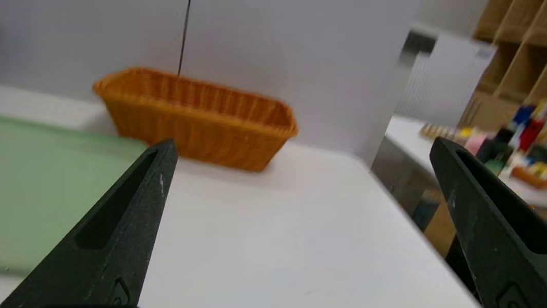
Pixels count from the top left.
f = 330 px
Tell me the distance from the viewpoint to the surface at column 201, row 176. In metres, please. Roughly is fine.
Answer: It's roughly 0.47 m from the lens.
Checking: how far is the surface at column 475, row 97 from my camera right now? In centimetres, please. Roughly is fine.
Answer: Close to 286 cm.
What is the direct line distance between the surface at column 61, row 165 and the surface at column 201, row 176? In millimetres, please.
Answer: Somewhere around 170 mm.
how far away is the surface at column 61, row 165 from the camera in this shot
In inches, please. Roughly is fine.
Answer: Maybe 16 in.
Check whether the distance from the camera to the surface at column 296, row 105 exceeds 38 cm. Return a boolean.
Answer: True
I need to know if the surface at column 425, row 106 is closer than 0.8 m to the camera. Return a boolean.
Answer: False
